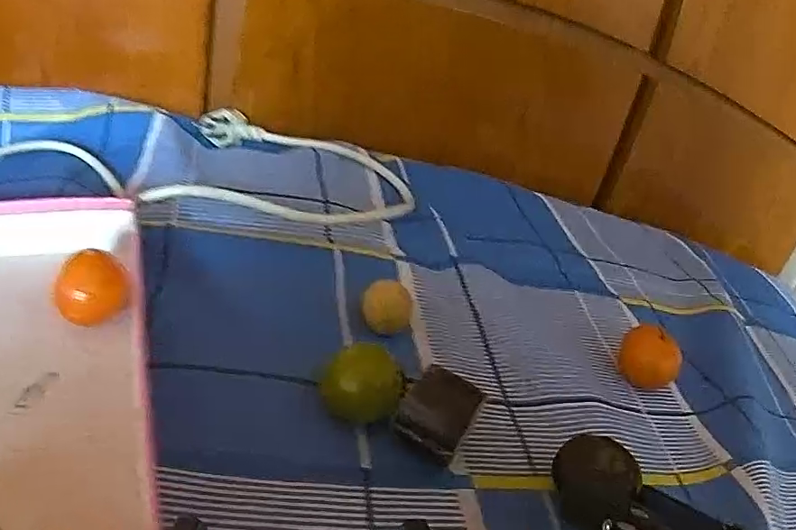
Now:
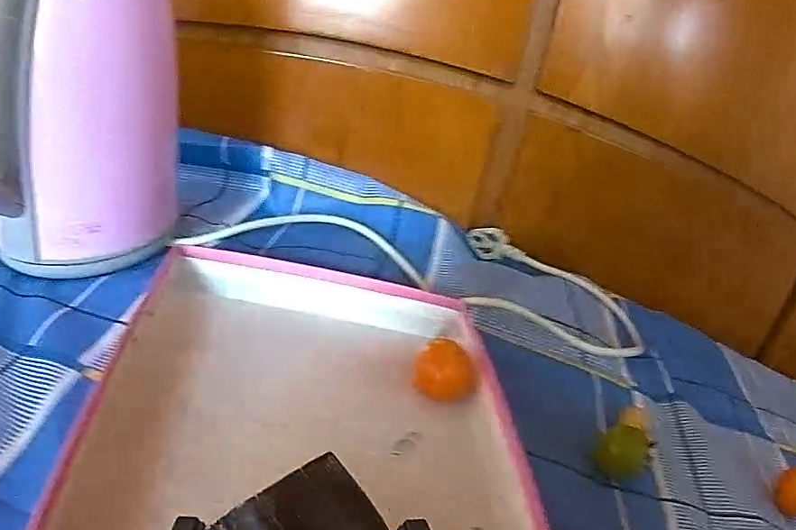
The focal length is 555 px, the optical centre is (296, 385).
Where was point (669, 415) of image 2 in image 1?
[453, 285]
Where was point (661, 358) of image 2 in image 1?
[440, 216]
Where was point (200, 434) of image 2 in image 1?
out of view
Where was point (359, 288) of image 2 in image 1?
[10, 216]
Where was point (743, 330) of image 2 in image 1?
[569, 177]
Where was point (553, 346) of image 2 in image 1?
[279, 227]
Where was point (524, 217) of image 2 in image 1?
[263, 89]
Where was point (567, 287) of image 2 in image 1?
[317, 158]
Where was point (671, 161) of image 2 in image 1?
out of view
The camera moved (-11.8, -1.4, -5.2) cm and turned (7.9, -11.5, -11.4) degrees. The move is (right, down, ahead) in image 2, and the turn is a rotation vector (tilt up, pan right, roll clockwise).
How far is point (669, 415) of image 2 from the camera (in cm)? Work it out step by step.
Same point in image 1: (453, 285)
Lens distortion: too large to triangulate
Estimated depth ≈ 34.4 cm
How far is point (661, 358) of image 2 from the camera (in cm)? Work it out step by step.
Same point in image 1: (440, 216)
Lens distortion: too large to triangulate
Estimated depth ≈ 40.1 cm
